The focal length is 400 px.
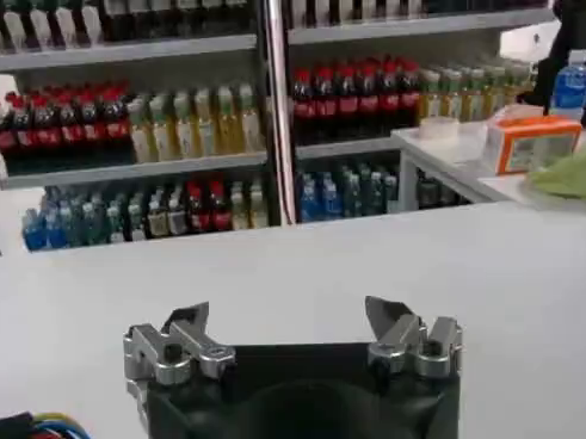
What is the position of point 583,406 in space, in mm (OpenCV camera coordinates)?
(218, 140, 298)

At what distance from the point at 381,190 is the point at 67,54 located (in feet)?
3.59

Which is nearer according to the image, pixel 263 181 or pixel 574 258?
pixel 574 258

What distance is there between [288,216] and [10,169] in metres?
0.93

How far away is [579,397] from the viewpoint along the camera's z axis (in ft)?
1.00

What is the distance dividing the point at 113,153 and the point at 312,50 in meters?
0.81

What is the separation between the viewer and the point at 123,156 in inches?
51.04

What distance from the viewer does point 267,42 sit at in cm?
107.6

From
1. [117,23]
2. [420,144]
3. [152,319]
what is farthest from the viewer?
[117,23]

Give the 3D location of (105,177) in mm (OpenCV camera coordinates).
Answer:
(-612, -138, 1268)

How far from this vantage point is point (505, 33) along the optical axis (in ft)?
5.27

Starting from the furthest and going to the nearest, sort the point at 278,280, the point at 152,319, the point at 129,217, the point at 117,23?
1. the point at 129,217
2. the point at 117,23
3. the point at 278,280
4. the point at 152,319

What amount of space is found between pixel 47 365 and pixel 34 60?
1126 millimetres

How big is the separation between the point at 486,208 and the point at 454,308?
0.29 metres

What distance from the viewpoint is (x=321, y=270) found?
19.42 inches

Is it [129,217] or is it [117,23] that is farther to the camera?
[129,217]

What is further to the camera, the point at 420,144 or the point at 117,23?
the point at 117,23

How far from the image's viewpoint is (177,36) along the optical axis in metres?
1.22

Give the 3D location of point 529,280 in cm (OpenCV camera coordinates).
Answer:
(26.6, 6.9, 44.9)

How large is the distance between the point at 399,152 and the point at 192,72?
85.5 cm

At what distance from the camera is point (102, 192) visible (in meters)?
1.46

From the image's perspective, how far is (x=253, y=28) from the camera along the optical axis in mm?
1228

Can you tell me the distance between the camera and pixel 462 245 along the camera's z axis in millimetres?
532
